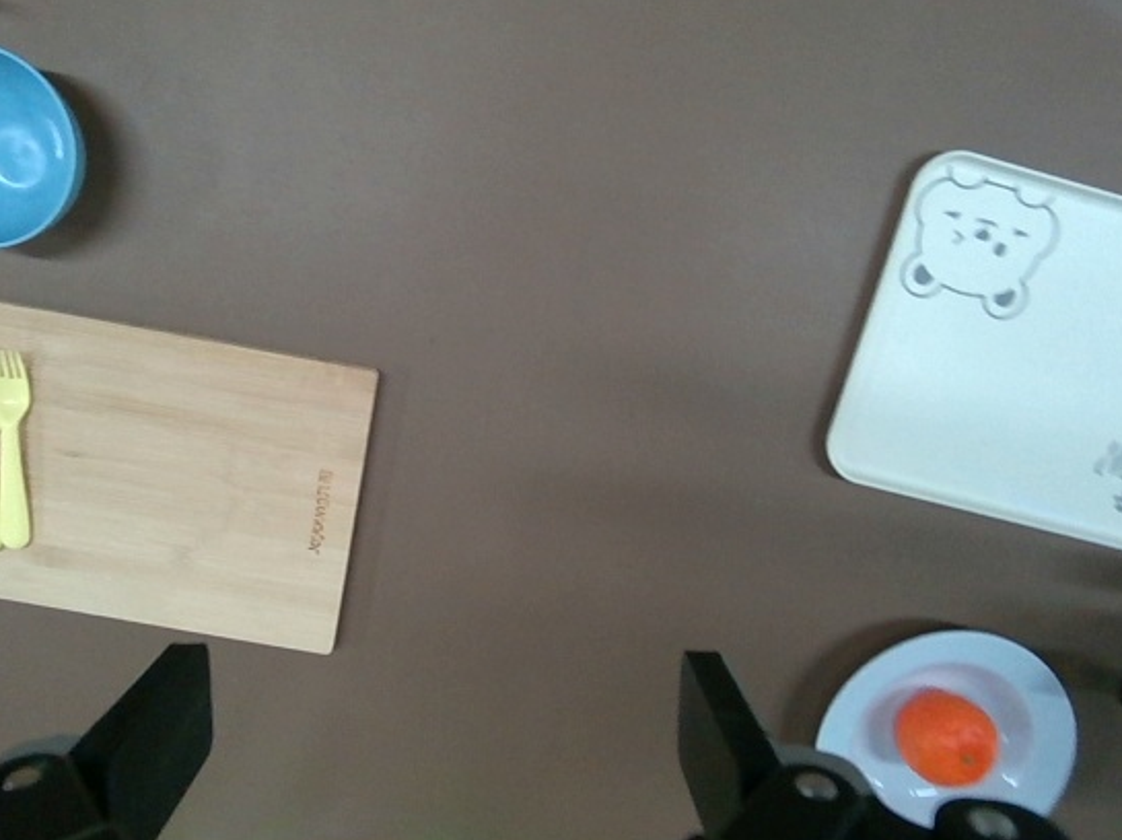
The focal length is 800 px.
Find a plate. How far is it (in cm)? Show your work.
Pixel: (1036, 705)
Opposite edges: (817, 738), (1073, 715)
Size in pixels = √((1073 - 817)² + (738 - 715)²) = 257 px
Real size ≈ 22.3 cm
Distance = focal length · real size / size in pixels = 800 · 22.3 / 257 = 69.4 cm
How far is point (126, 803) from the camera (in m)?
0.118
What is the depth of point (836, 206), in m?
0.609
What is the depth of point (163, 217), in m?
0.597
